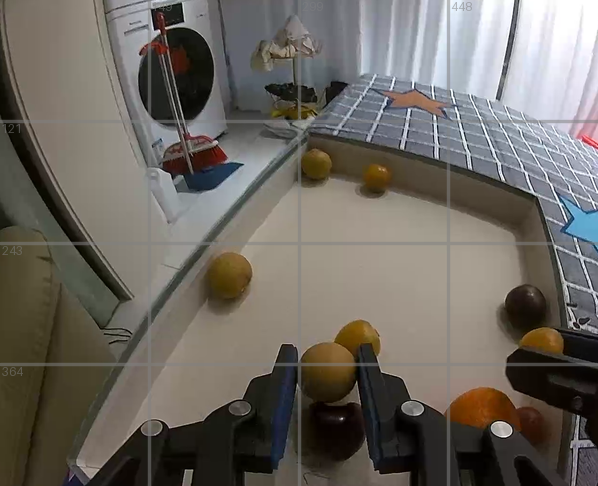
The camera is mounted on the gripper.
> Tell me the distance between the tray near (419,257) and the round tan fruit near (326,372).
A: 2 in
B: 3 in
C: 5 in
C
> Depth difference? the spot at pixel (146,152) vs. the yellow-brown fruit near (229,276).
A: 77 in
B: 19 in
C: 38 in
C
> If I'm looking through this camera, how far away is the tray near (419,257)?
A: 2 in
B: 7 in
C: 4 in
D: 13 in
B
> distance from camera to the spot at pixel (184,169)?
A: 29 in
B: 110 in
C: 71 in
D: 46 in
D
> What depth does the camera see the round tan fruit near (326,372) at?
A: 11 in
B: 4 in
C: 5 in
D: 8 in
B
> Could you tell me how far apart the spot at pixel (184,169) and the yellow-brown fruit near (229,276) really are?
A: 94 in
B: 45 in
B
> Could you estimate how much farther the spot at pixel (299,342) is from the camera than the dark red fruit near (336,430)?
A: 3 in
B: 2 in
B
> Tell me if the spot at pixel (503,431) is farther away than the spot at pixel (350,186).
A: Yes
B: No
B
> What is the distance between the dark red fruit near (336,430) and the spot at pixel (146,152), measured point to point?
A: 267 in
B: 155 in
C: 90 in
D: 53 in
D
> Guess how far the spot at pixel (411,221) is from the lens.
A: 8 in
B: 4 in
A
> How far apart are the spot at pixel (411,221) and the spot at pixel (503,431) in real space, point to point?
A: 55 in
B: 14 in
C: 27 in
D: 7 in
D
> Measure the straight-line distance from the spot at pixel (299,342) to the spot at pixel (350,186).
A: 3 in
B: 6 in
B
